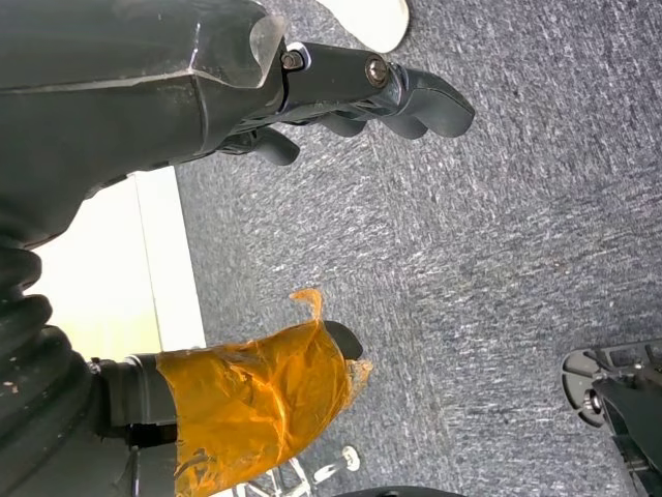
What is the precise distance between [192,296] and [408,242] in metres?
0.95

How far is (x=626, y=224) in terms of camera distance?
1.739 feet

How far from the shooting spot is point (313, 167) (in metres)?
0.99

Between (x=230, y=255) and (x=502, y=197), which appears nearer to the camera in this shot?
(x=502, y=197)

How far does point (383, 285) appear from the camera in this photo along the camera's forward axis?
2.787 feet

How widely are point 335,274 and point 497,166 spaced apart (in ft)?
1.38

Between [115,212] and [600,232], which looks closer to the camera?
[600,232]

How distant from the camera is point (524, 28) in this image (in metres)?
0.61

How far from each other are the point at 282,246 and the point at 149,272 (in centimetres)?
61.2

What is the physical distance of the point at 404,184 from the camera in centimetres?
79.4

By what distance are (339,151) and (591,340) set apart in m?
0.57

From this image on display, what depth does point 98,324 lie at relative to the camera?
52.45 inches

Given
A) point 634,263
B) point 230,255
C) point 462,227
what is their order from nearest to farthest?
point 634,263
point 462,227
point 230,255

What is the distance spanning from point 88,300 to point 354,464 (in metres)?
0.91

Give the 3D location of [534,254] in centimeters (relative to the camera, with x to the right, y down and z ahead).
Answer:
(29.0, 0.8, 62.2)

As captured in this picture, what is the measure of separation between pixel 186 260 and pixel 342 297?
78.8 cm

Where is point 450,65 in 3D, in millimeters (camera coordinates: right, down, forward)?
(193, -294, 710)

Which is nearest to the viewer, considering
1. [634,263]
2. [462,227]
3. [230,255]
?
[634,263]

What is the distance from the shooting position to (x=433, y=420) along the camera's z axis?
0.78 metres

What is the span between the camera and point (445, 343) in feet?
2.45

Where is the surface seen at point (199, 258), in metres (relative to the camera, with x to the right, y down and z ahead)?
(-0.426, 0.032, 1.463)

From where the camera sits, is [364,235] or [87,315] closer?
[364,235]

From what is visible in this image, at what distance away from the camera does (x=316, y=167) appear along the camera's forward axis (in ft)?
3.22
